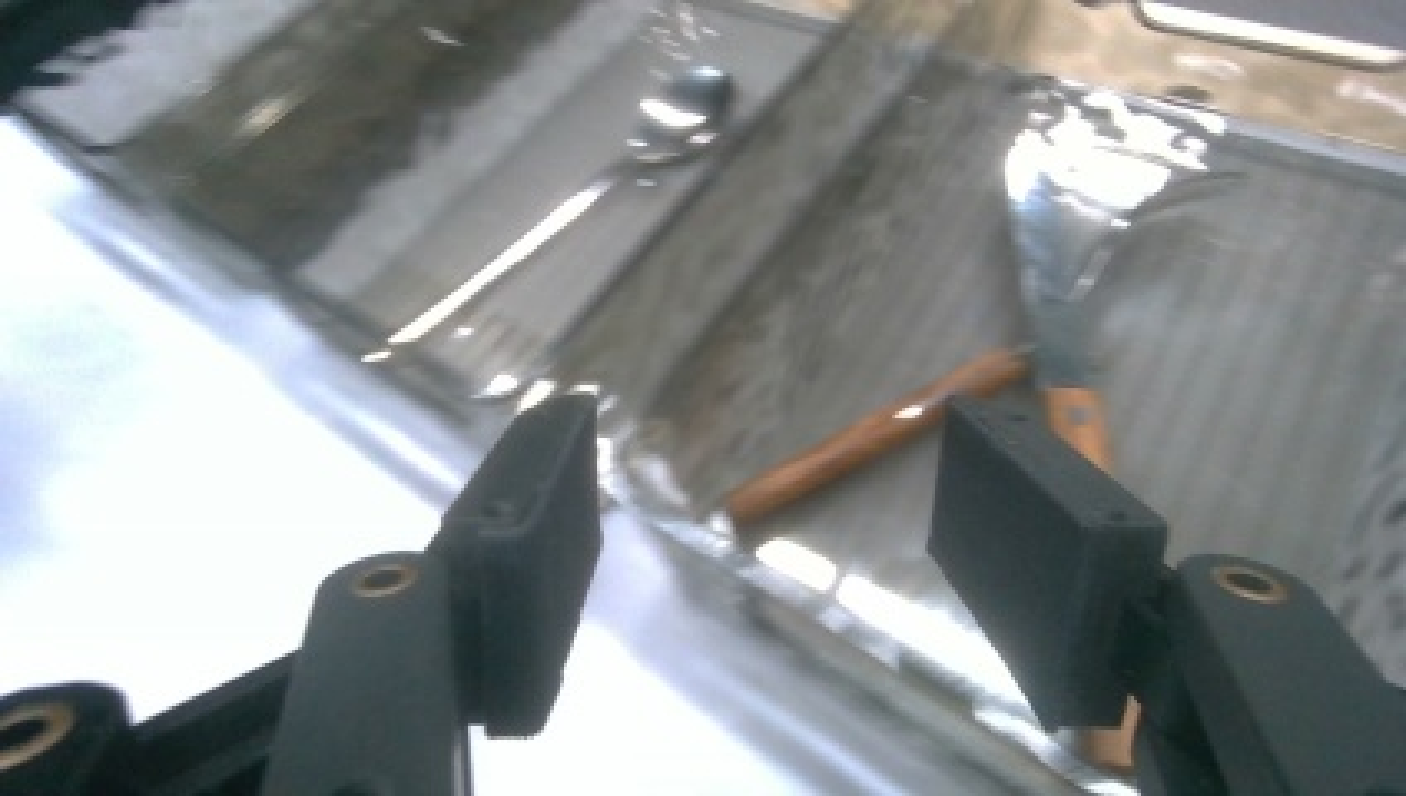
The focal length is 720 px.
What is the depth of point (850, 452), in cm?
21.7
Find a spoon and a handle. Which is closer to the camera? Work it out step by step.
Spoon: at (681, 114), depth ≈ 29.0 cm
Handle: at (993, 373), depth ≈ 22.5 cm
Comparison: 22.5 < 29.0
Closer: handle
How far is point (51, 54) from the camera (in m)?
0.318
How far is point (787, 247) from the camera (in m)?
0.178
